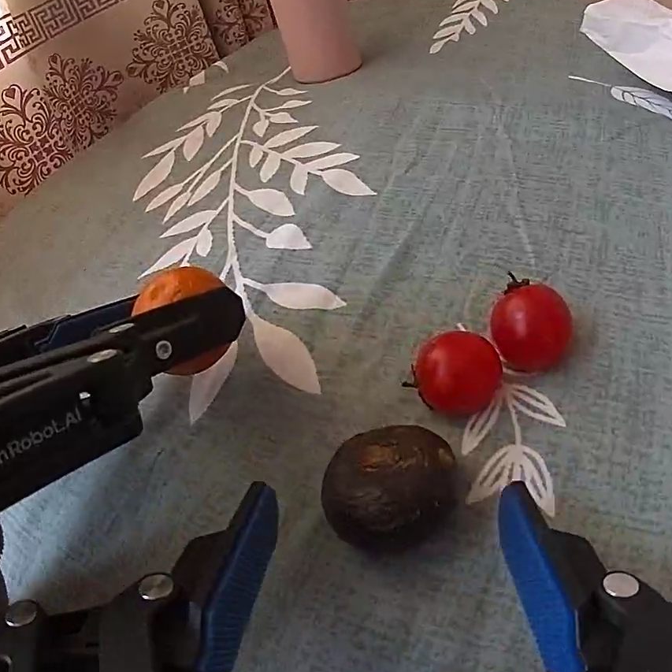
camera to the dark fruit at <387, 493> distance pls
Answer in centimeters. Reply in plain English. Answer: The dark fruit at <387, 493> lies at roughly 12.2 cm from the camera.
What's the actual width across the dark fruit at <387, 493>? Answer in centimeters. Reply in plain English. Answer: Measured across, the dark fruit at <387, 493> comes to 3.7 cm.
